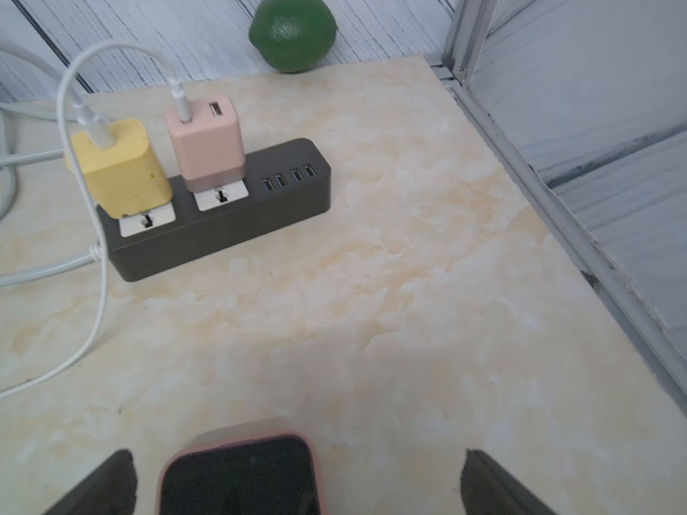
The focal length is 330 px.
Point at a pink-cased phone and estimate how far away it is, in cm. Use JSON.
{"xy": [238, 490], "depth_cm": 14.5}
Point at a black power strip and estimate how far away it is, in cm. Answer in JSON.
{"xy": [243, 210], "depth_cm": 20.9}
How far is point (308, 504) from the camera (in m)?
0.142
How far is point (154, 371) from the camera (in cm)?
18.3
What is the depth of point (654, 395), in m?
0.172
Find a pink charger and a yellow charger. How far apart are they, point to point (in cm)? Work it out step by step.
Pink charger: at (205, 146), depth ~ 18.6 cm
Yellow charger: at (119, 168), depth ~ 16.7 cm
Gap across the image ~ 4.2 cm
Depth gap = 18.6 - 16.7 = 1.9 cm
Straight-line distance = sqrt(gap across the image**2 + depth gap**2) = sqrt(4.2**2 + 1.9**2) = 4.6 cm
